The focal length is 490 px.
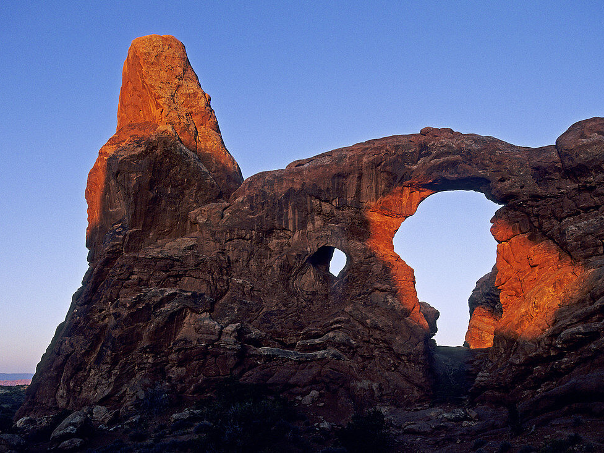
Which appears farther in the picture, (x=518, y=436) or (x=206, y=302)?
(x=206, y=302)

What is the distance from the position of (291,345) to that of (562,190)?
1996 centimetres

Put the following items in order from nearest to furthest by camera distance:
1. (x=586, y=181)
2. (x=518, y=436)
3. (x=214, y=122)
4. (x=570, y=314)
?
(x=518, y=436) < (x=570, y=314) < (x=586, y=181) < (x=214, y=122)

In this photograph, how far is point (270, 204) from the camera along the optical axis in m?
37.0

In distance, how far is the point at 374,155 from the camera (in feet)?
119

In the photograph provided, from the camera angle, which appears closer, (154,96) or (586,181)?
(586,181)

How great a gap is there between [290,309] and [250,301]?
9.24 ft

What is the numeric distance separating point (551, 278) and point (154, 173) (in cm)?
2759

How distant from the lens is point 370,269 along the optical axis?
34504 millimetres

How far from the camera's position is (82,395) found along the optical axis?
30.6m

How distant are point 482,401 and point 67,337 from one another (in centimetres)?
2653

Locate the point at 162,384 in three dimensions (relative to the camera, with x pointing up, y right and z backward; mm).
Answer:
(-9897, -8705, -30680)

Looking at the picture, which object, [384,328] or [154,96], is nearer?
[384,328]

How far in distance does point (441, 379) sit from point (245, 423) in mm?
14264

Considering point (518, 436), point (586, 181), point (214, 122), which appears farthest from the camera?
point (214, 122)

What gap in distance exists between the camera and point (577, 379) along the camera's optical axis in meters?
22.4

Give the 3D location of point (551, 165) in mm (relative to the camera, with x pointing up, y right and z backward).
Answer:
(3928, 16025, -31514)

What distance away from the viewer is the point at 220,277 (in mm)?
34651

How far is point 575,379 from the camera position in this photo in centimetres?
2246

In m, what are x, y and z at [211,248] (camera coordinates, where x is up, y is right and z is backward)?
(-1.63, -6.59, -35.81)

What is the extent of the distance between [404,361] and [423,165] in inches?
539

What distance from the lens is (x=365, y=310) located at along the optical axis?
32.8m

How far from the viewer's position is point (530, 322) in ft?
90.6
